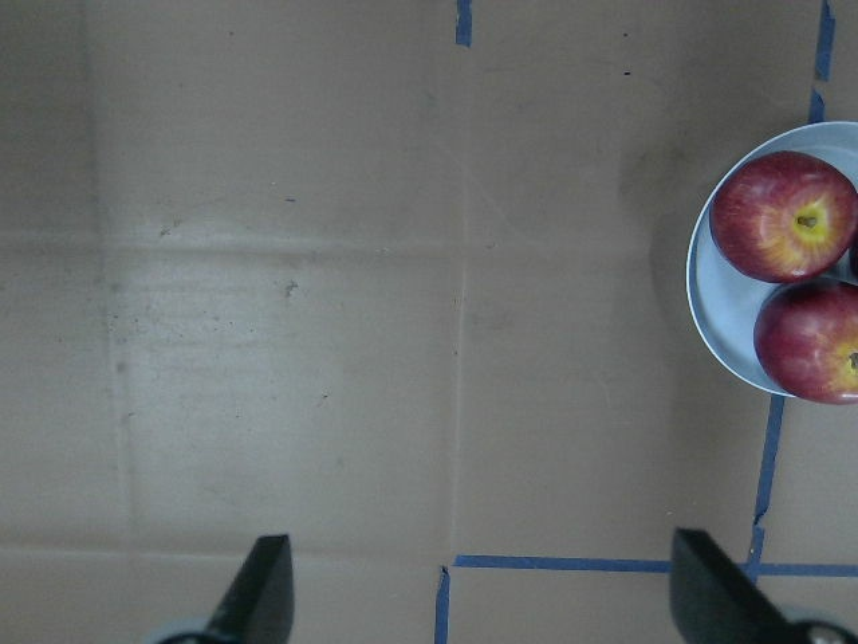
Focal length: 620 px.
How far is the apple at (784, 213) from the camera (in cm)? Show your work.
Real span ~ 7.7 cm
Endpoints: (784, 152), (784, 282)
Span in the image = 282 - 152 = 130 px
Depth = focal length * real span / span in the image = 620 * 7.7 / 130 = 36.7 cm
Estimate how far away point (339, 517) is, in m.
0.474
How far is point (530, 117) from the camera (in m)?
0.417
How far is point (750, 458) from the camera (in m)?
0.461
